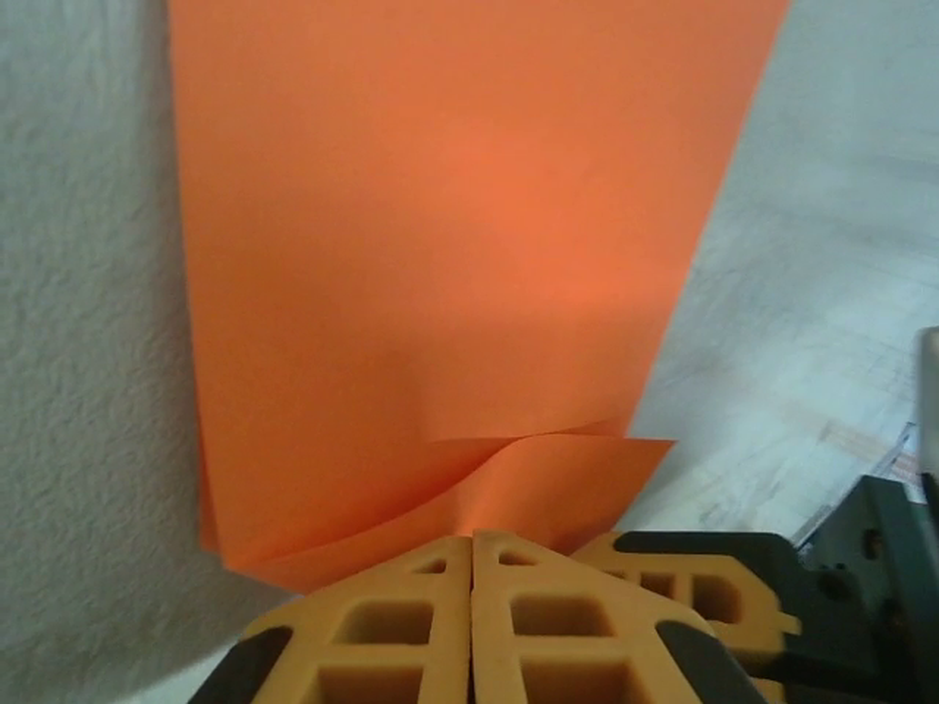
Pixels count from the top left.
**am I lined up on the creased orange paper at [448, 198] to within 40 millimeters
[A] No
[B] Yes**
A

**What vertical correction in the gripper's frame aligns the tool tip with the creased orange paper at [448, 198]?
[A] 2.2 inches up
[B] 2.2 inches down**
A

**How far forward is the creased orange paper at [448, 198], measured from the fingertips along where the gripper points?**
0.4 inches

